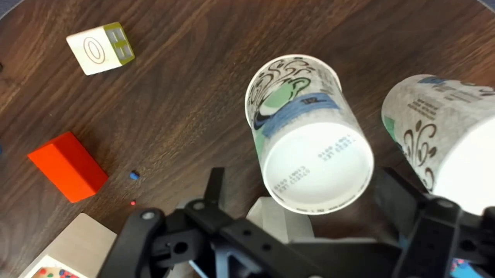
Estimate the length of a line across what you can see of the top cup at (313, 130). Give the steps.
Real size: about 5.9 cm
Edge pixels: (258, 156), (352, 113)
Size in the image = sqrt((352 - 258)^2 + (156 - 113)^2) = 103 px
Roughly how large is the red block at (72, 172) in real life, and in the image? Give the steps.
Real size: about 6.2 cm
Edge pixels: (47, 142), (91, 195)
Size in the image = sqrt((91 - 47)^2 + (195 - 142)^2) = 69 px
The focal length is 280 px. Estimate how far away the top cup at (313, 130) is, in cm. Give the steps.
Distance from the camera = focal length * real size / size in the image = 280 * 5.9 / 103 = 16.0 cm
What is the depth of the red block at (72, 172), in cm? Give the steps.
Distance from the camera = focal length * real size / size in the image = 280 * 6.2 / 69 = 25.2 cm
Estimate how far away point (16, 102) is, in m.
0.264
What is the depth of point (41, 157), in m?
0.255
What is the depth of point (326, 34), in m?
0.235
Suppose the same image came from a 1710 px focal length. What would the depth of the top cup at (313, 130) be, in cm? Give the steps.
Distance from the camera = focal length * real size / size in the image = 1710 * 5.9 / 103 = 98.0 cm
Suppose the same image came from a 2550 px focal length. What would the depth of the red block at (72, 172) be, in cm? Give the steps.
Distance from the camera = focal length * real size / size in the image = 2550 * 6.2 / 69 = 229.1 cm
